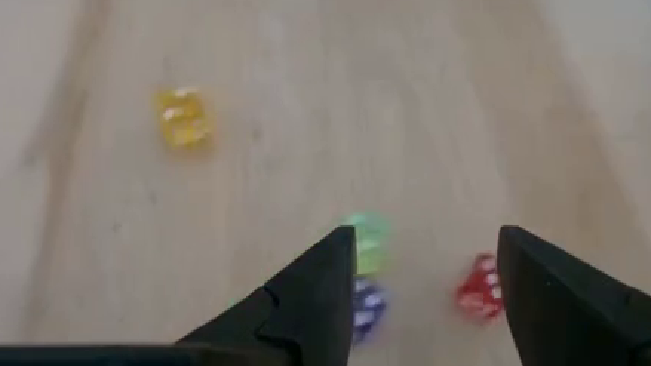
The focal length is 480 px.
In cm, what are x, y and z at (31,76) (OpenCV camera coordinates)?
(-9.7, -3.6, 16.9)

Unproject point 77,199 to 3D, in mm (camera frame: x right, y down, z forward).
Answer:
(-72, 5, 149)

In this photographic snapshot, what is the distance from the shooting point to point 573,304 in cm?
6.8

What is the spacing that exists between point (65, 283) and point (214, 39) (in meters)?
0.098

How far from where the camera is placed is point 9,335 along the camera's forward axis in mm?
130

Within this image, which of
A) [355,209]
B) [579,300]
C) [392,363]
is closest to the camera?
[579,300]

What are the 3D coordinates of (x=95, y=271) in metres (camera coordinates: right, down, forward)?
(-0.062, 0.024, 0.139)

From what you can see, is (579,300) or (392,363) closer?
(579,300)

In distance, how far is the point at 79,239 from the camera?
0.143 metres

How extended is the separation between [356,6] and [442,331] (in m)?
0.135

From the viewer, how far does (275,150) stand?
0.533 feet

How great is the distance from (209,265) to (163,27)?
0.097 meters

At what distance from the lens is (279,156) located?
6.37 inches

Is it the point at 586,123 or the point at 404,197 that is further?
the point at 586,123

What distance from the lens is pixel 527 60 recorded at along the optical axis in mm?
195

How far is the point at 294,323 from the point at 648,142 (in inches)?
7.06

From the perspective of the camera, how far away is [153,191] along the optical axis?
0.152 m

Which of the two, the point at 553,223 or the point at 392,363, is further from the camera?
the point at 553,223

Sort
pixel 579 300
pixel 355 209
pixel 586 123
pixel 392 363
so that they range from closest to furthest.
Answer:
pixel 579 300 → pixel 392 363 → pixel 355 209 → pixel 586 123

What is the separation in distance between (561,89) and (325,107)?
9.9 centimetres

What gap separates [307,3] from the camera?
0.198 meters

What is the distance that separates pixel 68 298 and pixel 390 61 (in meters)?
0.132

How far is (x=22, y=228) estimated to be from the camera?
0.144m
